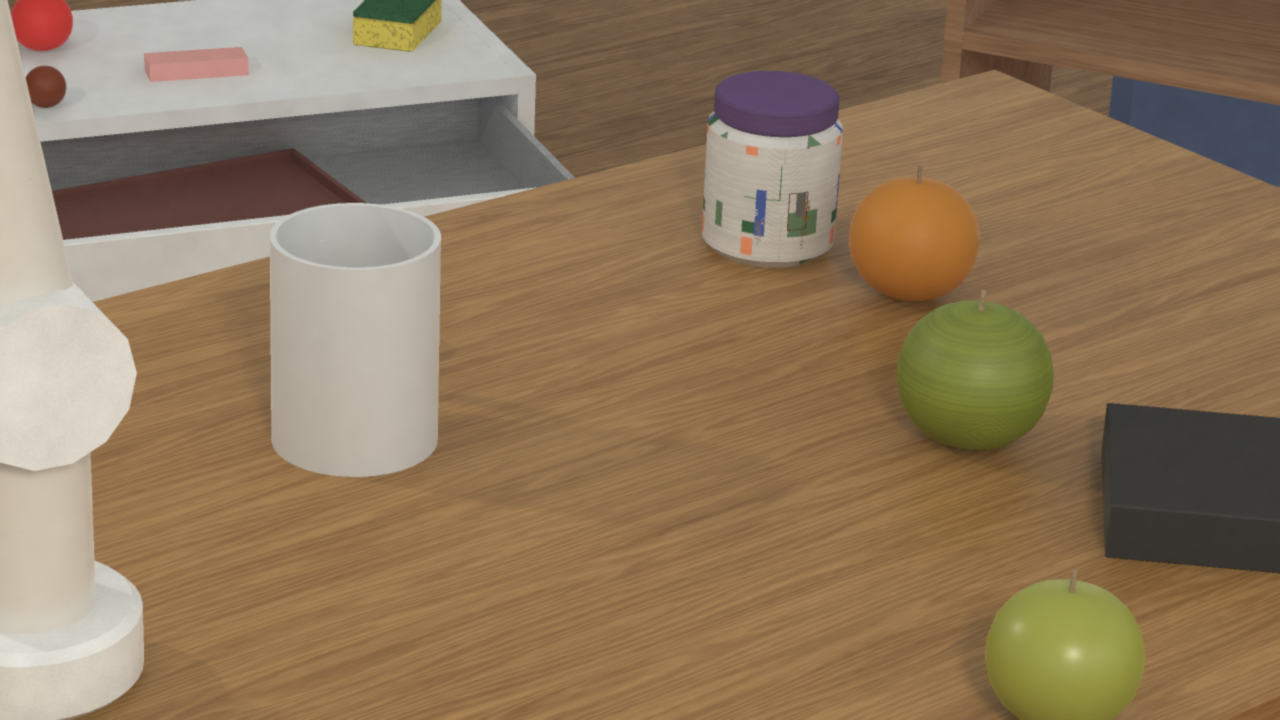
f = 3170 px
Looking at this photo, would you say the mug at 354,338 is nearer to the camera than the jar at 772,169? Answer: yes
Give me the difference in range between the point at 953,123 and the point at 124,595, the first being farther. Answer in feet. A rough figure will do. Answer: 2 ft
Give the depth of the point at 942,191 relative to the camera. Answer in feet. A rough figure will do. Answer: 6 ft
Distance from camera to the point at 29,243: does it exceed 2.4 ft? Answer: yes
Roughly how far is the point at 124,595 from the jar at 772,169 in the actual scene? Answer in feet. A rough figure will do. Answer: 2 ft
